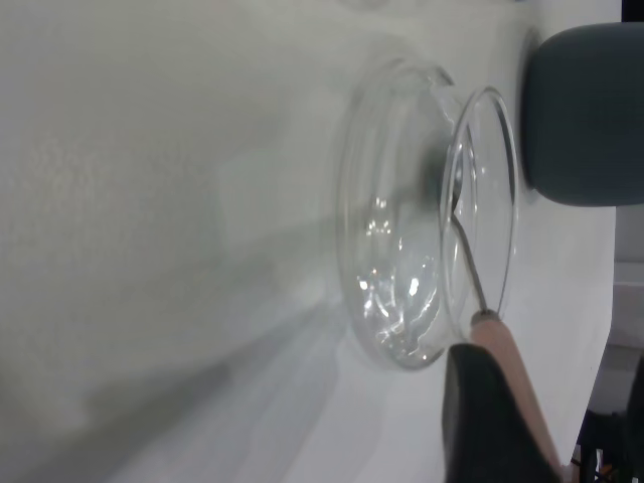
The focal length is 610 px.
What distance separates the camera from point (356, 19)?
0.165 metres

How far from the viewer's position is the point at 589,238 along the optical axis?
59.3 centimetres

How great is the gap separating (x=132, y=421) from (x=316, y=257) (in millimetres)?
63

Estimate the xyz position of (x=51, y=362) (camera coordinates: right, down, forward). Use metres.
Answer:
(-0.040, 0.016, 0.090)

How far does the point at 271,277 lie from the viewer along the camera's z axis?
0.136m

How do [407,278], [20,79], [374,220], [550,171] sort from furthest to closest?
1. [550,171]
2. [407,278]
3. [374,220]
4. [20,79]

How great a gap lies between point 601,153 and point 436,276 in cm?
12.7

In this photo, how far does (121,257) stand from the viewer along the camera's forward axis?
100 millimetres

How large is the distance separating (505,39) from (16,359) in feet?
0.890

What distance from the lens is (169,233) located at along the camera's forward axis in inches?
4.28

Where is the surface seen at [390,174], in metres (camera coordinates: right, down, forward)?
(0.019, -0.022, 0.186)

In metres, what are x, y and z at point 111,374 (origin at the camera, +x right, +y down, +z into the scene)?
(-0.035, 0.020, 0.099)

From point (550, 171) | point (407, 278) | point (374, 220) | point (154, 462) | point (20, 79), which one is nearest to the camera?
point (20, 79)

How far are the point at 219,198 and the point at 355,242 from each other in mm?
57

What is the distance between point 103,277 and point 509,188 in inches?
9.98

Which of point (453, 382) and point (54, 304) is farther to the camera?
point (453, 382)

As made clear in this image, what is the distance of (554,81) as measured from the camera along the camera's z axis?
30.1 centimetres

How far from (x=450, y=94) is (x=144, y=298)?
0.162m

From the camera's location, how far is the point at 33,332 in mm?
87

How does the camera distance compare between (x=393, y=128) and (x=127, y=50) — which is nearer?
(x=127, y=50)

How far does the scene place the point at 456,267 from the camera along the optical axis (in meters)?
0.243

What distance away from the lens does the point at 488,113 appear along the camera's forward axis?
0.271 m

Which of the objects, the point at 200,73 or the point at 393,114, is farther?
the point at 393,114
